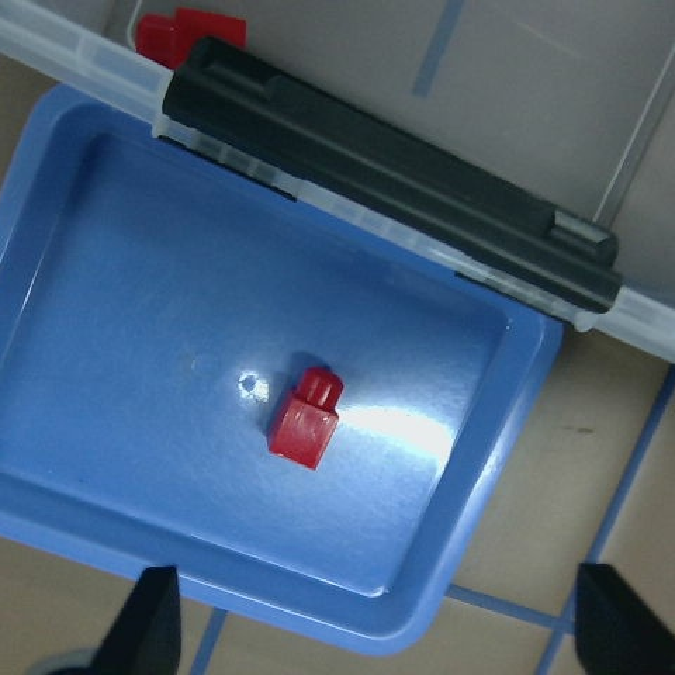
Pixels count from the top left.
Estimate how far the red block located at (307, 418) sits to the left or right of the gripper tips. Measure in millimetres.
26 to the left
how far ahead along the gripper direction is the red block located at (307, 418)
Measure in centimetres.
23.0
